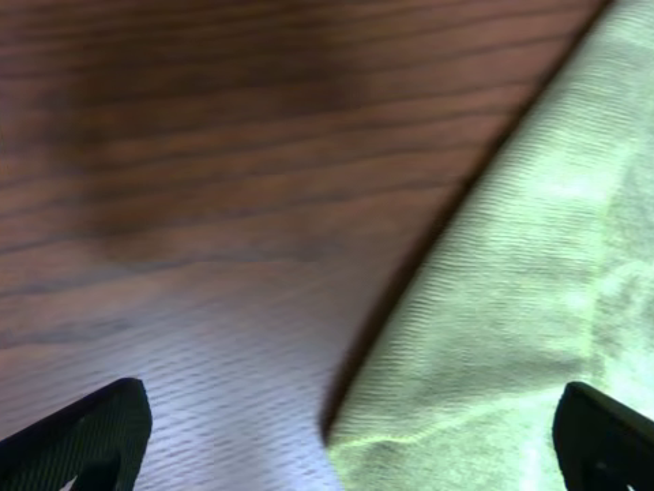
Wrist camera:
Prompt: Sideways adjustment for the cloth at pixel (597, 280)?
Response: right by 127mm

Prompt: If the hand keeps moving straight where it points, how far until the fingertips are level with the cloth at pixel (597, 280)?
Response: approximately 122mm

